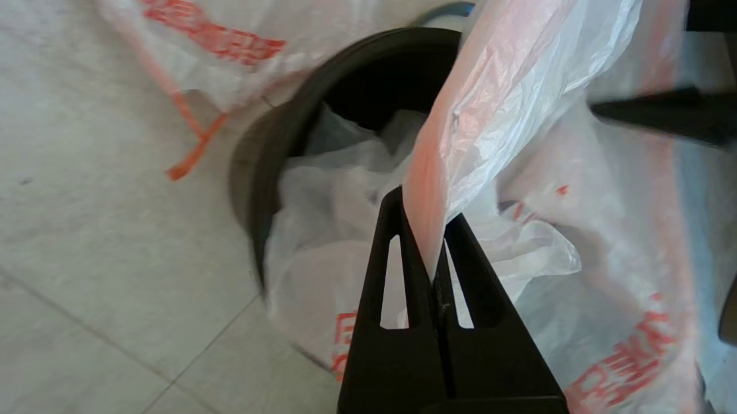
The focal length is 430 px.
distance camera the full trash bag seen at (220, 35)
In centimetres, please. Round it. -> 39 centimetres.
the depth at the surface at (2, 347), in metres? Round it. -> About 0.42 metres.
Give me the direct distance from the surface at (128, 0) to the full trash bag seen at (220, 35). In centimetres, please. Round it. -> Approximately 7 centimetres.
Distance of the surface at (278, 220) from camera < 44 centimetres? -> Yes.
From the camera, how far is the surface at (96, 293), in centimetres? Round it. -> Approximately 45 centimetres.
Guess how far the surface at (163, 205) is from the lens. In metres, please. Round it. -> Somewhere near 0.47 metres.
